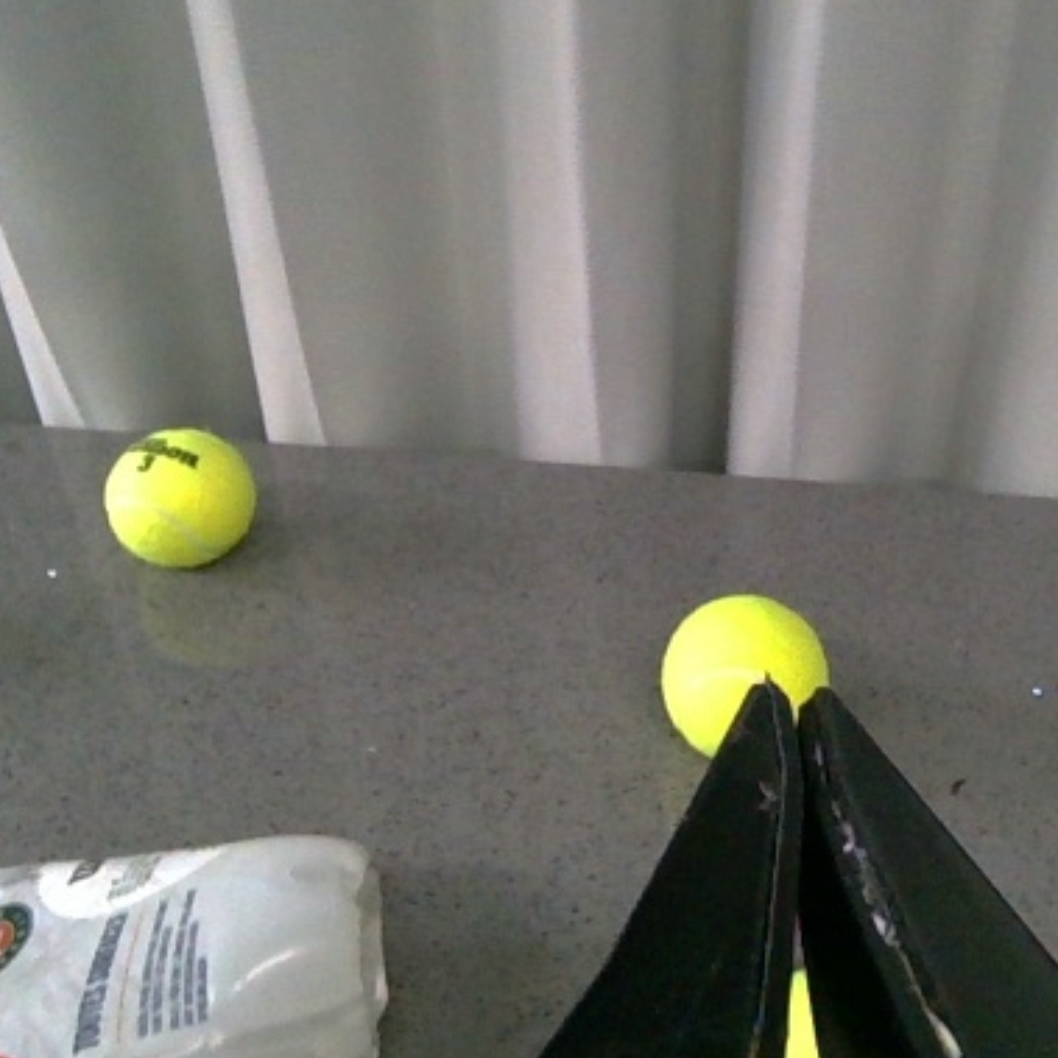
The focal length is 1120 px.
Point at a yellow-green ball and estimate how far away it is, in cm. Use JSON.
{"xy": [182, 484], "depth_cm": 52.3}
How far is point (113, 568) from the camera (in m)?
0.553
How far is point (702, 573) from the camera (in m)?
0.564
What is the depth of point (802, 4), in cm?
49.4
